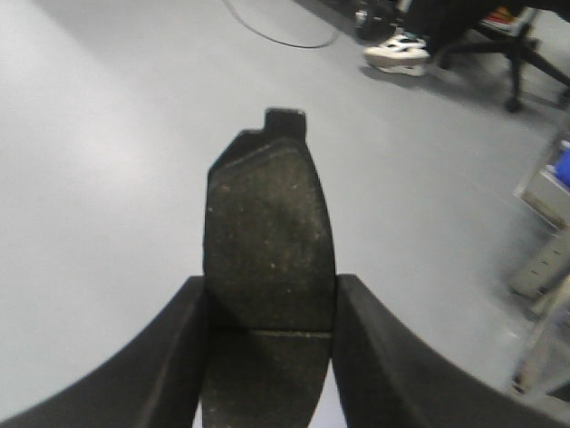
Compared with the spot at [208, 361], is the spot at [200, 14] closer to the camera? (Y/N)

N

Is the spot at [302, 176] nearer the camera than the spot at [152, 38], or is it the reverse?

the spot at [302, 176]

Give me the depth of the spot at [298, 336].

0.12 meters

Tell me whether the spot at [494, 338] is closer to the camera than the spot at [402, 79]. (Y/N)

Y

Next, the distance between the spot at [152, 38] and the spot at [302, 176].

1.95 meters

